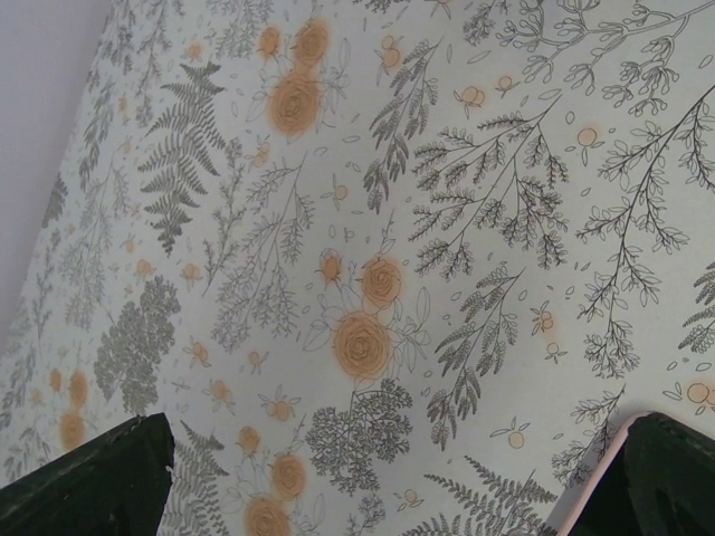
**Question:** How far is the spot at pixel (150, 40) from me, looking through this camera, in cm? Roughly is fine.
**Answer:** Approximately 43 centimeters.

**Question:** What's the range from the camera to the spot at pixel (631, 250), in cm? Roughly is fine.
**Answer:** Roughly 22 centimeters.

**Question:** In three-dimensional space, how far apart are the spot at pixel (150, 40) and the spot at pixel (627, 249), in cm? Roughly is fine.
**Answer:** I'd say 42 centimeters.

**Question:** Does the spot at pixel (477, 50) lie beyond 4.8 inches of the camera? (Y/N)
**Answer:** Y

